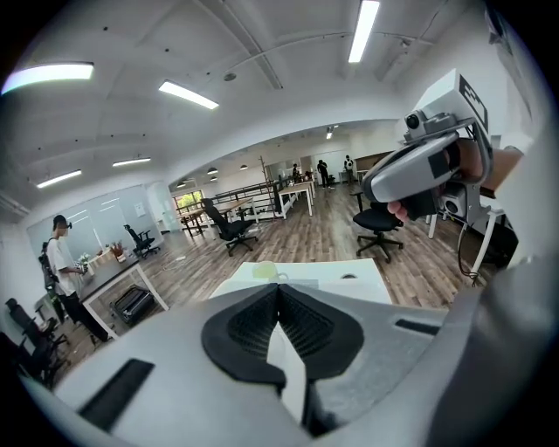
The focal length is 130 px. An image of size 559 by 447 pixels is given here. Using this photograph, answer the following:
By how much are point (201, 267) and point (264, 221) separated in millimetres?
2047

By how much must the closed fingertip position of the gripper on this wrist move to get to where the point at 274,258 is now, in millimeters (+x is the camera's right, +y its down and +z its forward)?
(-67, 510, 1846)

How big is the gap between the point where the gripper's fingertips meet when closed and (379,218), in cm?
168.2

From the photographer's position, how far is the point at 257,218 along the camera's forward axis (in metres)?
3.67

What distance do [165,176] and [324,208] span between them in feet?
19.38

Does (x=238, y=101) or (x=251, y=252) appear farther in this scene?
(x=238, y=101)

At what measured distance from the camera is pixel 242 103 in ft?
8.82

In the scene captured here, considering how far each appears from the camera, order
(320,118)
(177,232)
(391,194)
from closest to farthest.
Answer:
(391,194), (320,118), (177,232)

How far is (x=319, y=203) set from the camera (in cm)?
423.1

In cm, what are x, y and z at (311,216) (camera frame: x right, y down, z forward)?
(82.4, -12.2, 325.5)

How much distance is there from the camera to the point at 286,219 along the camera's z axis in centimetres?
348.2

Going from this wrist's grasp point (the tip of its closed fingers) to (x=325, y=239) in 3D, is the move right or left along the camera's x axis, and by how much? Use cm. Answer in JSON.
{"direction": "right", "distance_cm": 77.8}

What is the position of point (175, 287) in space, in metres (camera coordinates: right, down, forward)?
(-1.607, 1.028, 1.615)

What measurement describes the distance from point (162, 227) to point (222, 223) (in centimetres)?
501.0

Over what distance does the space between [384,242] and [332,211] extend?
74.70 inches

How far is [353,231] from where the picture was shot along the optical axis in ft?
7.03

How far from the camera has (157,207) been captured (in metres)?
4.06

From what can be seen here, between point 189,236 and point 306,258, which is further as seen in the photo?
point 189,236

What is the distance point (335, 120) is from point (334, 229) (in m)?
2.58

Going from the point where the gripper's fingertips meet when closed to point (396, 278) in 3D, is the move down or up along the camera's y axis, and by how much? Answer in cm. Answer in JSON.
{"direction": "down", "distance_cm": 53.0}

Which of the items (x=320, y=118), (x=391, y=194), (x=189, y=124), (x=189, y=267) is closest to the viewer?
(x=391, y=194)

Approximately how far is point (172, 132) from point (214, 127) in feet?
5.01

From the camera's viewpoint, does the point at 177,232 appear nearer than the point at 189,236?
No

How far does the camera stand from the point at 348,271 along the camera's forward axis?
47.2cm

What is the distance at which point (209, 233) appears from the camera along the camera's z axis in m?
3.74

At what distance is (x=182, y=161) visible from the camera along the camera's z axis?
370.5cm

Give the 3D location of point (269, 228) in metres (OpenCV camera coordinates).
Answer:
(-0.218, 0.156, 3.140)
